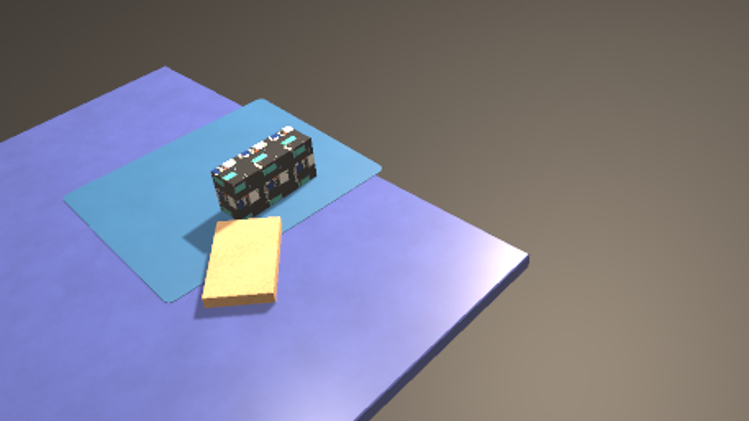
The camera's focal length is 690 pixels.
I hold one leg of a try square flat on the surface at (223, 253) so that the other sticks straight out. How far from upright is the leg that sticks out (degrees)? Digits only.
0
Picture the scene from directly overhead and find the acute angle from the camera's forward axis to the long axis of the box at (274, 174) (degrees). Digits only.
47
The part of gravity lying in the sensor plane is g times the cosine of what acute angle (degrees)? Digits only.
40
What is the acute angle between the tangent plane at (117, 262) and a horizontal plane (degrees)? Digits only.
2
